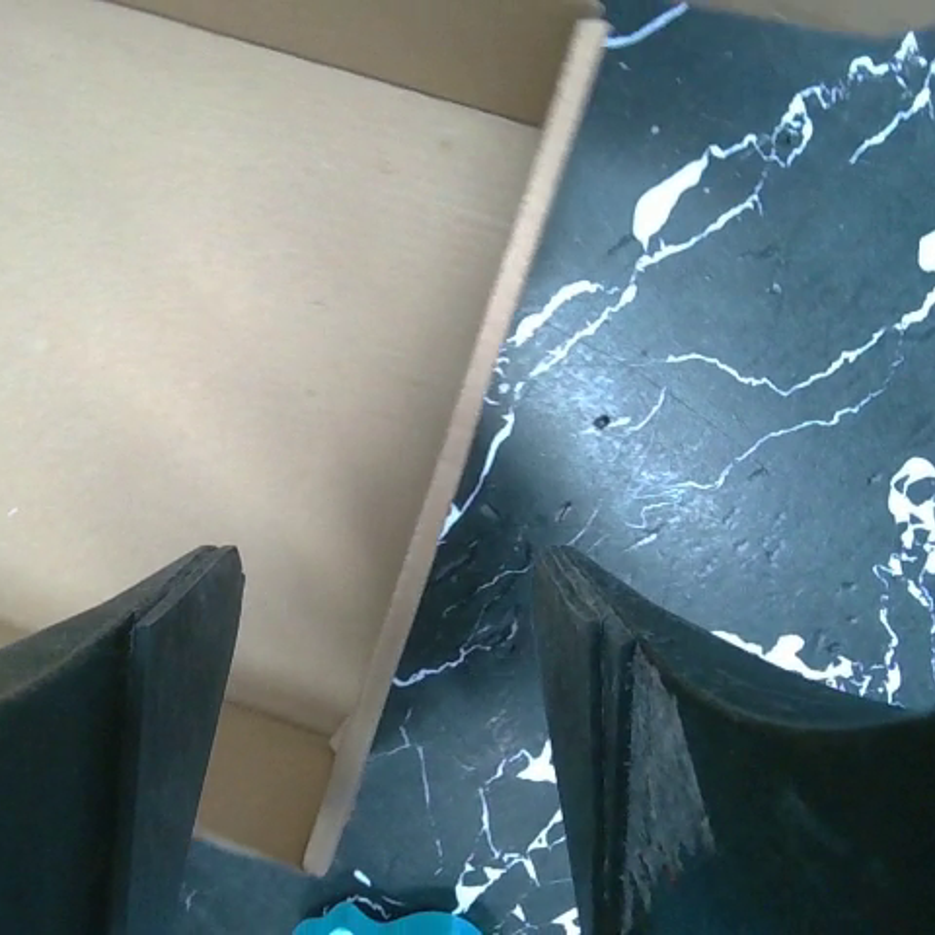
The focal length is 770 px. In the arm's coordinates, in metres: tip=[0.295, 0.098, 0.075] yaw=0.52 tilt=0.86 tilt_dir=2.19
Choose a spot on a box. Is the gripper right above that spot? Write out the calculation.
Box: at (158, 287)
Spot straight below the gripper: (413, 528)
Gap right in the picture ≈ -0.073 m
Gap up in the picture ≈ 0.067 m
Picture right, in the arm's axes = (cos(yaw), sin(yaw)) = (cos(0.52), sin(0.52)) = (0.868, 0.497)
Picture up, in the arm's axes = (-sin(yaw), cos(yaw)) = (-0.497, 0.868)
Move = gap right × picture right + gap up × picture up = -0.073 × (0.868, 0.497) + 0.067 × (-0.497, 0.868) = (-0.097, 0.022) m
Target = tip + move = (0.295, 0.098) + (-0.097, 0.022) = (0.198, 0.120) m
Distance to move = √((-0.097)² + 0.022²) = 0.099 m
Lined up (within 0.02 m)? 0.099 ≥ 0.02, so no
